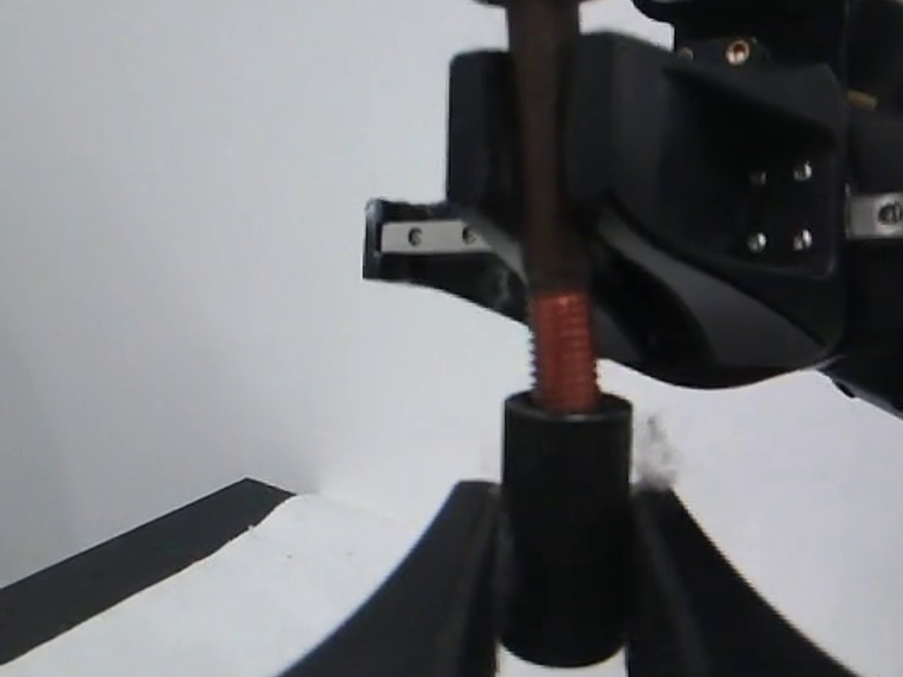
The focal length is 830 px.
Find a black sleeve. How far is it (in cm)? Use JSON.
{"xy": [570, 525], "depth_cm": 10.3}
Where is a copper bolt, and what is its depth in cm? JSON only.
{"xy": [546, 197], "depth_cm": 10.2}
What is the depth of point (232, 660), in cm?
58.8
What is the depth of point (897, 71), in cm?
17.8
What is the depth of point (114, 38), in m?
0.77
